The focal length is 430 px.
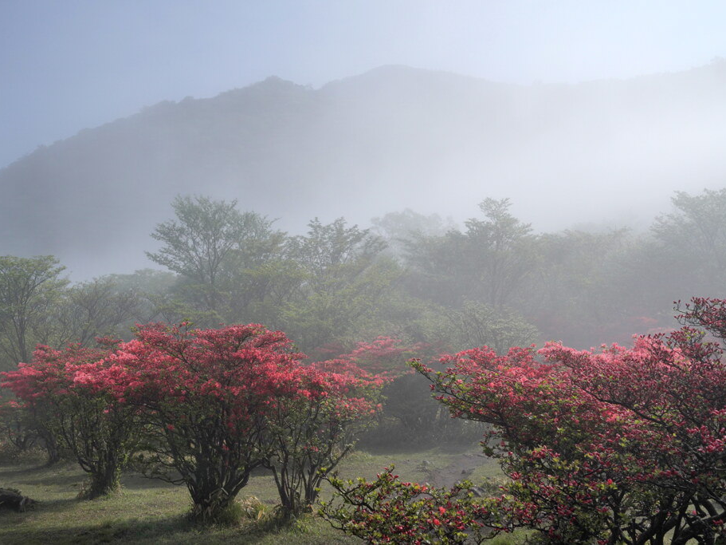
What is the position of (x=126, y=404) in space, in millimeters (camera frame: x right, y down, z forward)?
(-4866, 2702, 8674)

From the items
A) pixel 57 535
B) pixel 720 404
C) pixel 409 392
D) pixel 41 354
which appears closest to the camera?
pixel 720 404

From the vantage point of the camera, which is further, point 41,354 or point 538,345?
point 538,345

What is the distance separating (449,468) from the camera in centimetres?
1482

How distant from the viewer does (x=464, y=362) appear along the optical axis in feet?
26.6

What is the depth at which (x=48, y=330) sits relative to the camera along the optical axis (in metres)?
27.0

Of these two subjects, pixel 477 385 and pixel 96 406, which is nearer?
pixel 477 385

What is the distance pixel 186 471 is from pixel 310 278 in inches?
927

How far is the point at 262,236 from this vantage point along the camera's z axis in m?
44.6

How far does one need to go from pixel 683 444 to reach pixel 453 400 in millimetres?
2469

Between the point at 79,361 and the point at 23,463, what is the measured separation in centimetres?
801

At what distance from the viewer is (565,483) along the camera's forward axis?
431cm

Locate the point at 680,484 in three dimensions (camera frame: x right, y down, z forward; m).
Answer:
(3.03, 2.03, 4.16)

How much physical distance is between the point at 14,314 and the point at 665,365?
31.2 meters

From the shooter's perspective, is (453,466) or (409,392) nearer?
(453,466)

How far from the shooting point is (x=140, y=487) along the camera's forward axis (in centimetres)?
1265

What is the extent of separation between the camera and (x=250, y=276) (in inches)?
1264

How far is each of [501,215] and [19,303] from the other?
3686 cm

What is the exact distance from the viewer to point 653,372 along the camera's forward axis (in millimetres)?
5539

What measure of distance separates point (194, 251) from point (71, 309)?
11.0 metres

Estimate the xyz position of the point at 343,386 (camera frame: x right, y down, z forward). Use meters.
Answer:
(-0.48, 2.82, 10.58)

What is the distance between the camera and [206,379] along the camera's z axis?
8.45 meters

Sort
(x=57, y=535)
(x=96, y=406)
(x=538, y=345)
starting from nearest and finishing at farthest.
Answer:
(x=57, y=535), (x=96, y=406), (x=538, y=345)
